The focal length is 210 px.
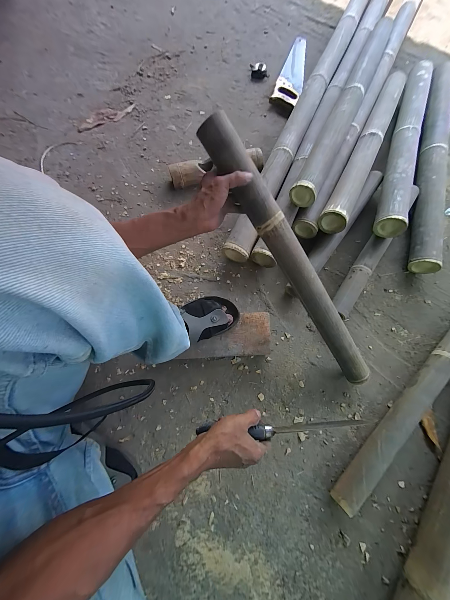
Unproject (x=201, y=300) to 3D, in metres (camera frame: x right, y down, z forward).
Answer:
(-0.064, 0.000, 0.586)

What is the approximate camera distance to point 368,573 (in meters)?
0.505

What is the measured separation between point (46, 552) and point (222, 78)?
1525 millimetres

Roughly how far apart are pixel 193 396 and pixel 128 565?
31.5 cm

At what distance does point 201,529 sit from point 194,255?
0.741 m

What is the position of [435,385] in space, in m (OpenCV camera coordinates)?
(0.580, 0.235, 0.586)

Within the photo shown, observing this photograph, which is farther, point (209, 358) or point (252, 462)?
point (209, 358)

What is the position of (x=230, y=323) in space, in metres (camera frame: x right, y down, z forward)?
(0.015, 0.063, 0.571)

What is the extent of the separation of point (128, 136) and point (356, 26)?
47.91 inches

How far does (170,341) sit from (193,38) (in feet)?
5.109

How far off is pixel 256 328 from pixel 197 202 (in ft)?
1.203

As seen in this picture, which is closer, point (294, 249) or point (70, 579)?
point (70, 579)

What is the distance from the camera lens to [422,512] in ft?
1.754

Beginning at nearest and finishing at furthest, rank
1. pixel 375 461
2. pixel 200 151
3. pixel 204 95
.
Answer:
1. pixel 375 461
2. pixel 200 151
3. pixel 204 95

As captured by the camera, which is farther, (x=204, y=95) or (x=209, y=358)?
(x=204, y=95)

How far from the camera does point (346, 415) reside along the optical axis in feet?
1.980

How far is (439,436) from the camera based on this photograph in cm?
59.1

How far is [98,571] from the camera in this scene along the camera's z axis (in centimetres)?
22.5

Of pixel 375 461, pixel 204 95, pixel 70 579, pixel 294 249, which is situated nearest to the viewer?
pixel 70 579

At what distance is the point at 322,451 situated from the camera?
0.575 m

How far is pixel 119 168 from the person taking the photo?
0.812 m

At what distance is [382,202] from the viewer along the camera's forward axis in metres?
0.679

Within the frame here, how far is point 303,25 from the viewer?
116.1 centimetres
